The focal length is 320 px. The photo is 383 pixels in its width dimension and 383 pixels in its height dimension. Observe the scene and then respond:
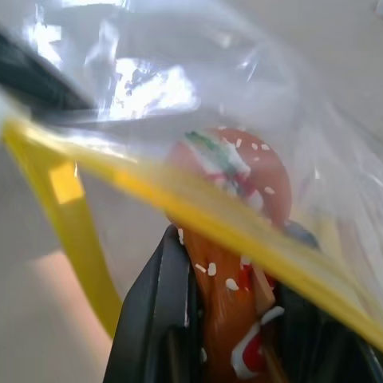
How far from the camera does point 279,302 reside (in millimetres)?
63

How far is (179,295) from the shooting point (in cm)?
6.1

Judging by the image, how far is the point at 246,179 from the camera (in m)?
0.072

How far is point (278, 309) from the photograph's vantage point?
2.46 inches

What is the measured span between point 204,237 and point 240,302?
15mm

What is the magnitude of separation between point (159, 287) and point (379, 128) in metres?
0.222

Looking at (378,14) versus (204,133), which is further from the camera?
(378,14)

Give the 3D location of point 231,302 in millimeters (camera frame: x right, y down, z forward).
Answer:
(8, 22, 63)

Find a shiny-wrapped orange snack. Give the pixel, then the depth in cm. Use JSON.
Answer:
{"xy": [228, 263], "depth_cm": 6.6}

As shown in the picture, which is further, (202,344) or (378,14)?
(378,14)

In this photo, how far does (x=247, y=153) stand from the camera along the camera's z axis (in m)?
0.075

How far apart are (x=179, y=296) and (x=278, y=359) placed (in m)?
0.024

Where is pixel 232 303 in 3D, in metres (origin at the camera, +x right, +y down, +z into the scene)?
(0.008, 0.023, 0.063)

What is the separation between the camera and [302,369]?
0.200 feet

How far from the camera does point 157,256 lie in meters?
0.071

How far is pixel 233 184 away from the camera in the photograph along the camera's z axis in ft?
0.233
